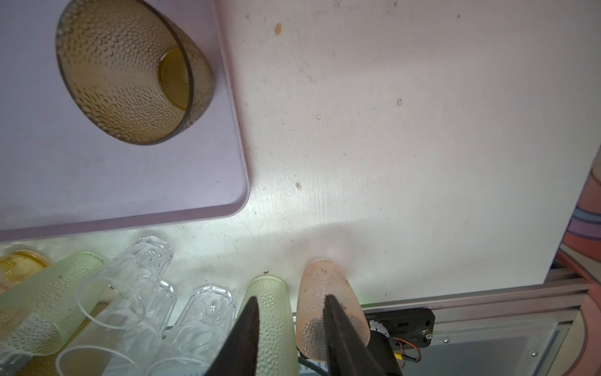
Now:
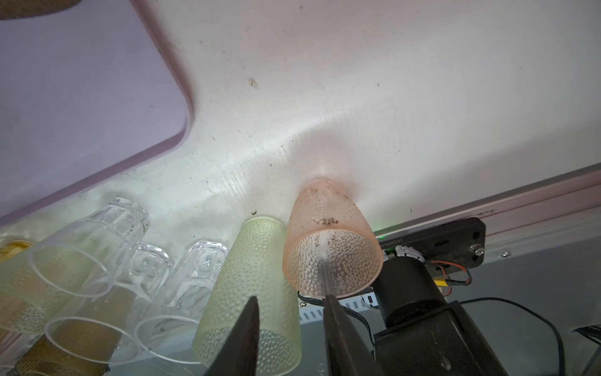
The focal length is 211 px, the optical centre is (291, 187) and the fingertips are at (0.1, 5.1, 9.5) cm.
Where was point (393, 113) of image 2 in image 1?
[387, 228]
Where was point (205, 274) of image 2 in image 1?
[210, 318]
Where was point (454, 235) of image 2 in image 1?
[412, 320]
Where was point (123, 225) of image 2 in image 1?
[154, 264]
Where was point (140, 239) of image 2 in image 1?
[161, 276]
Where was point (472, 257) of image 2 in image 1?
[423, 339]
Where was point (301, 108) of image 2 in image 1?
[326, 210]
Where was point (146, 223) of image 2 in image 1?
[170, 263]
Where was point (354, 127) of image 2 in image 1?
[359, 230]
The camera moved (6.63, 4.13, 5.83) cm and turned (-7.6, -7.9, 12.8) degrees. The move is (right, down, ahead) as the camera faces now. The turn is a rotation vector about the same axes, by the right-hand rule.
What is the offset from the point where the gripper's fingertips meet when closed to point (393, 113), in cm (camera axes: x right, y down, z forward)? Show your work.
Match in image 1: (387, 228)
Lens distortion: small, but non-square pixels can throw off triangulation
Estimated depth: about 18.1 cm
Right of the camera: about 8.8 cm
Down from the camera: about -5.9 cm
From the fingertips = (right, down, depth) - fingertips = (8.8, -5.9, 18.1) - (0.1, 5.1, 9.5) = (8.7, -11.0, 8.6) cm
Between the fingers? no
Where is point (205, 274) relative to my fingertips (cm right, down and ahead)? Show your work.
Match in image 1: (210, 318)
Lens distortion: small
Corrected for the turn = (210, 318) rotated by (7.6, 7.9, -12.8) degrees = (271, 289)
Shift in x = 271 - 205 = 66 px
Pixels from centre = 271 - 291 = -20 px
Depth = (focal length * move right - pixels from centre * move ahead) / shift = (211 * 6.63 - (-20) * 5.83) / 66 = (1398.93 - (-116.6)) / 66 = 1515.53 / 66 = 23.0 cm
Right of the camera: about -9.3 cm
Down from the camera: about 8.8 cm
From the fingertips = (right, down, depth) - fingertips = (-9.3, 8.8, 23.0) - (0.1, 5.1, 9.5) = (-9.4, 3.7, 13.5) cm
Between the fingers? no
